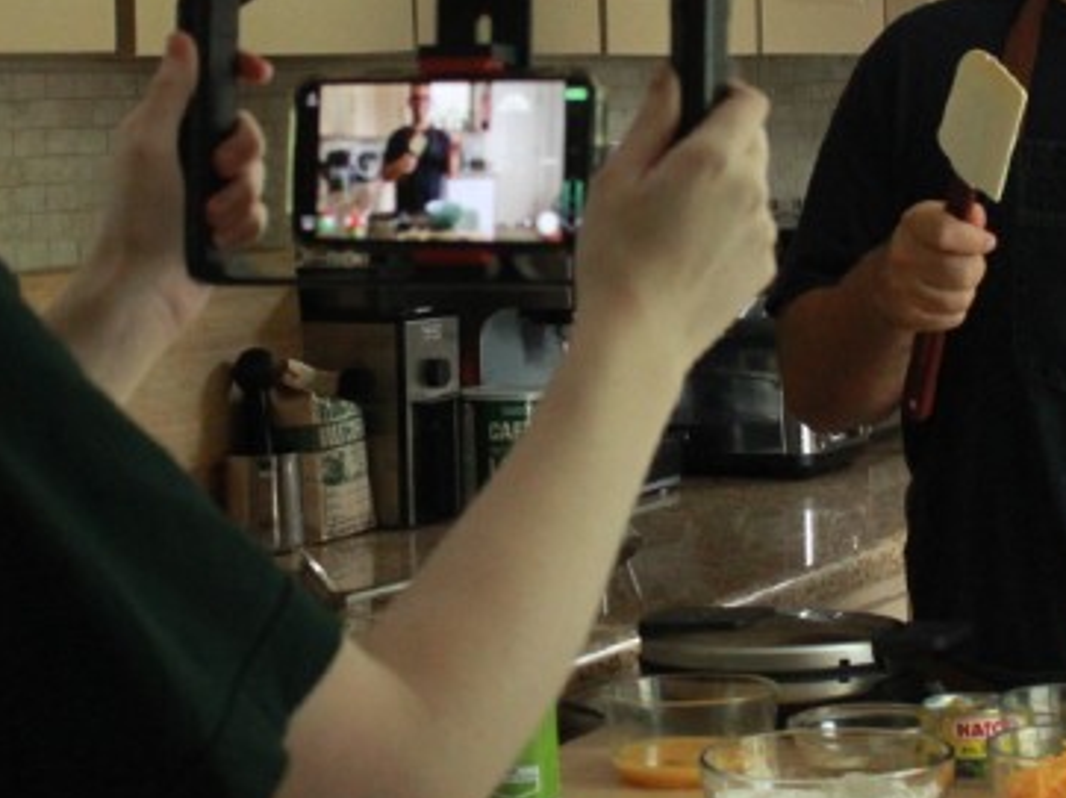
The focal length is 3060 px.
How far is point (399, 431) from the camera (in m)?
3.096
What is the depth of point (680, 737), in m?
1.992
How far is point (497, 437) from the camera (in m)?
3.082
